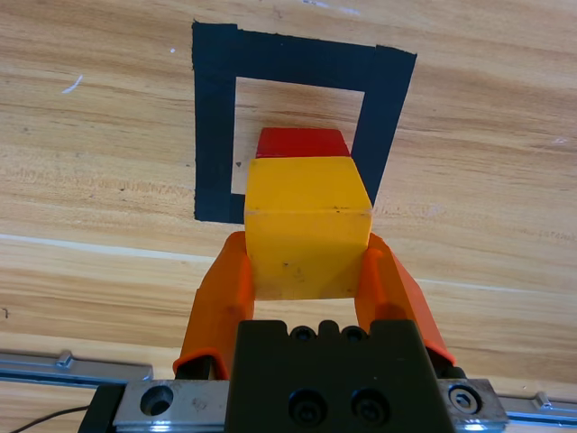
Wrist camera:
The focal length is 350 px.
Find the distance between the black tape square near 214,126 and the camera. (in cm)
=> Around 18.0 centimetres.
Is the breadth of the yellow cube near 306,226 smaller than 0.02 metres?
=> No.
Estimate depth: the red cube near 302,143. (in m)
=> Approximately 0.160 metres.
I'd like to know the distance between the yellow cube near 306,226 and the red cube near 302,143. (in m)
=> Around 0.056 metres, point to point.
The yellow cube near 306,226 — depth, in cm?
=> About 11.8 centimetres from the camera.
